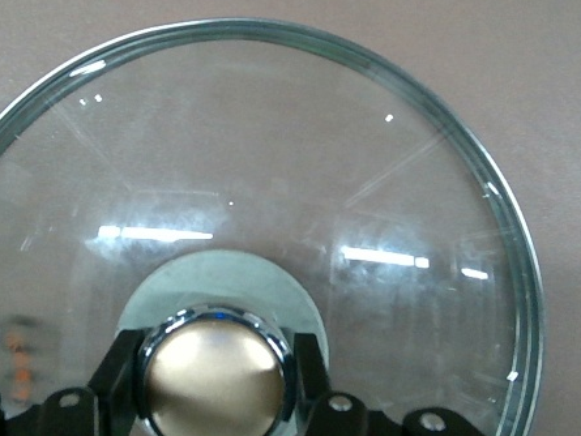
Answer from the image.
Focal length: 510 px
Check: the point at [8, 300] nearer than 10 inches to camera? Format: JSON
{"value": true}
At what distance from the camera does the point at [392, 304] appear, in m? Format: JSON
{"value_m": 0.204}
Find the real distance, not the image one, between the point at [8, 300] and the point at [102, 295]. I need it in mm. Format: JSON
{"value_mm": 38}
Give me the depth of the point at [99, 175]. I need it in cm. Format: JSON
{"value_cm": 19.3}
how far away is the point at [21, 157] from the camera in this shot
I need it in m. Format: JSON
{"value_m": 0.190}
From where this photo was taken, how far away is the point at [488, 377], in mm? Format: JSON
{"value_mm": 209}
